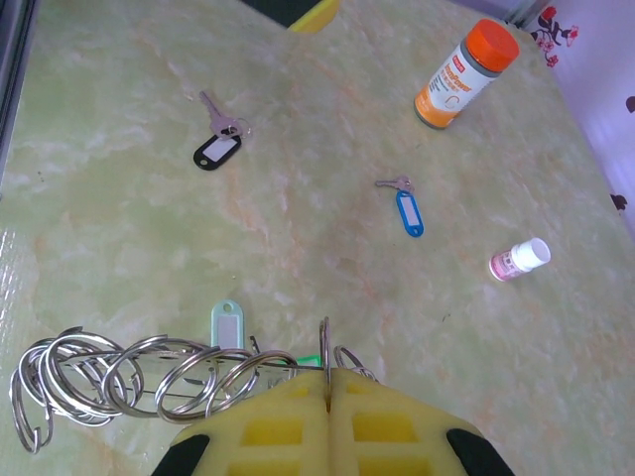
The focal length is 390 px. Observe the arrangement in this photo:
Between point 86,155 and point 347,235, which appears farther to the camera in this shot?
point 347,235

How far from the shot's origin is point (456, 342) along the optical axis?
0.337 m

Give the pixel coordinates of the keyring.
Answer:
(118, 382)

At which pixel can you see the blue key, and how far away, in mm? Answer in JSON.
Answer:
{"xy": [407, 210], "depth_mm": 373}

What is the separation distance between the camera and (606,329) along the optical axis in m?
0.428

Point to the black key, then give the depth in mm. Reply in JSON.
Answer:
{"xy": [219, 149], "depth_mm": 319}

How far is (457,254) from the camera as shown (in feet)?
1.255

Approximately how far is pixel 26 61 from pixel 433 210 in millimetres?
366

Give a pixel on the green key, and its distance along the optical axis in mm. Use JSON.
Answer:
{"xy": [226, 323], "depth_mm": 263}

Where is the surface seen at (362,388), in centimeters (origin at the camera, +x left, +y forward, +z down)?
(-0.9, 8.0, 3.1)

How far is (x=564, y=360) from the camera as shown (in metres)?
0.382

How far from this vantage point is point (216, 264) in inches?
11.00

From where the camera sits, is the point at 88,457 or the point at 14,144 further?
the point at 14,144

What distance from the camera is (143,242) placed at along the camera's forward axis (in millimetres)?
265

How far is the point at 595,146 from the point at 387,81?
39.3cm

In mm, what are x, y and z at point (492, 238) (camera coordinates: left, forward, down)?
(-185, 414, 0)

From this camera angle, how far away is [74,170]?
0.873 feet

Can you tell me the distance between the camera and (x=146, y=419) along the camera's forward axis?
22.4 cm

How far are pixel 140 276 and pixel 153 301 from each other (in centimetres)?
2.0

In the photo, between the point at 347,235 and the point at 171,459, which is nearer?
the point at 171,459

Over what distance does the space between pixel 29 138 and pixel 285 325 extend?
0.721ft
